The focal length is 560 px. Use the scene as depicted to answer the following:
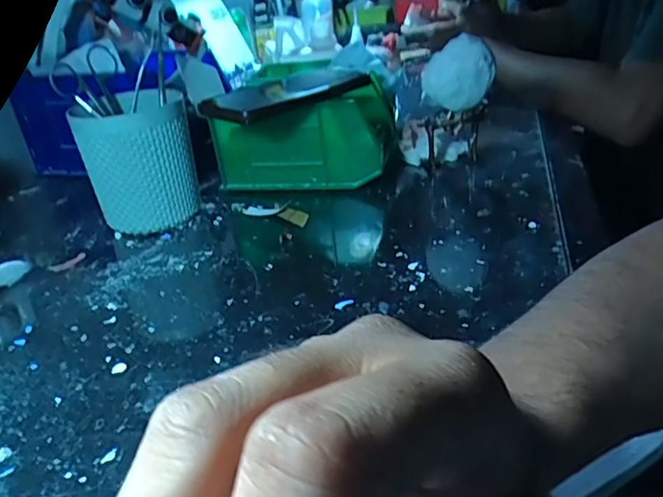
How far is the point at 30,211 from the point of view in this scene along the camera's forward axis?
58.4cm

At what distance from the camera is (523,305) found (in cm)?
35.6

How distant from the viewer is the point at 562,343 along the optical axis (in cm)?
21.2

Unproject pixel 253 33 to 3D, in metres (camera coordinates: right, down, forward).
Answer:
(-0.163, -0.450, 1.176)

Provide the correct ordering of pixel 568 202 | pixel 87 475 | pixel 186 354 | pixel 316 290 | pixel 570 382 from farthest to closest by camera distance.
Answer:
pixel 568 202, pixel 316 290, pixel 186 354, pixel 87 475, pixel 570 382

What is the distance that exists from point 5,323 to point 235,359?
0.187 metres

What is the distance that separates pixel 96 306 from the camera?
1.331 feet

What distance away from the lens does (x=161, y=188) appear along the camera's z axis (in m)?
0.487

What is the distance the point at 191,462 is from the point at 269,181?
1.576 feet

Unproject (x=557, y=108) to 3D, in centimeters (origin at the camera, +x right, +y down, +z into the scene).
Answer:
(27.5, -17.0, 68.2)

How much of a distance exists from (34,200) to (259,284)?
0.346 meters

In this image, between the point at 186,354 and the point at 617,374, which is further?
the point at 186,354

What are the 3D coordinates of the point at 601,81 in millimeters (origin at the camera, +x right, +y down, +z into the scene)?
(325, -201, 675)

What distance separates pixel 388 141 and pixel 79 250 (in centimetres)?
31.9

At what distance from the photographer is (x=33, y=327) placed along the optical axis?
390 mm

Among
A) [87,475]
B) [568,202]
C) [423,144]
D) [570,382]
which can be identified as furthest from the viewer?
[423,144]

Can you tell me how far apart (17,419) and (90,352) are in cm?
5.9

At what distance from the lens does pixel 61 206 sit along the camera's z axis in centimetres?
58.4

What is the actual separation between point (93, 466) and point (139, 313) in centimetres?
13.3

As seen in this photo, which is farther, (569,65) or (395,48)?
(395,48)

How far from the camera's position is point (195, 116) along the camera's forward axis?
58.6 cm

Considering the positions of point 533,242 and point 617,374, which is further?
point 533,242

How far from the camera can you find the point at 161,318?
0.383 meters
